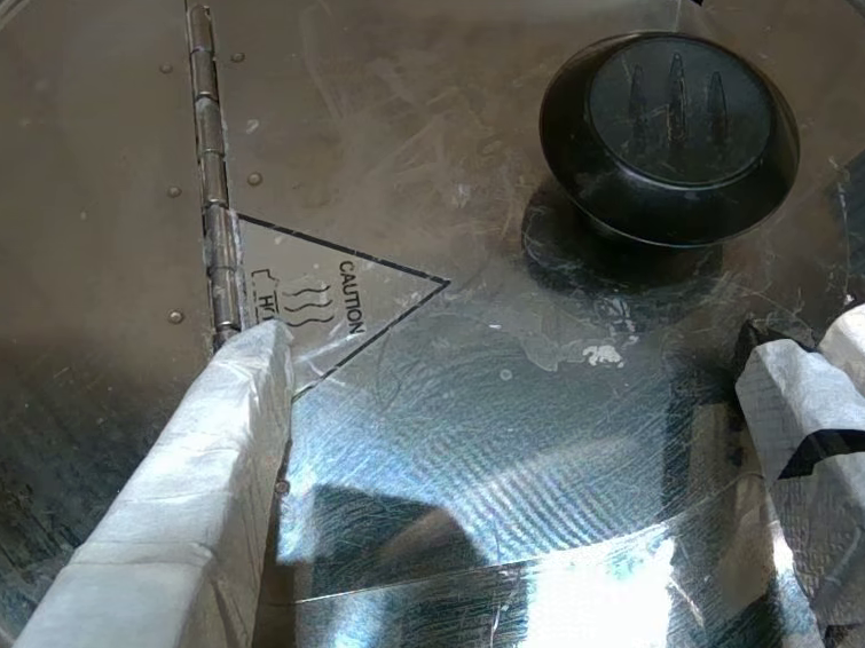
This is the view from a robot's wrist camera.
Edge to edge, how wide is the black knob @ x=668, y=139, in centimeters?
approximately 3.1 cm
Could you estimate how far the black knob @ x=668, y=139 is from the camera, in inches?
approximately 3.4 in
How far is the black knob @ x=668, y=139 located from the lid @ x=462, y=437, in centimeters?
approximately 4.4 cm
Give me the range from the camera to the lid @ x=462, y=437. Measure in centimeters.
approximately 9.5 cm
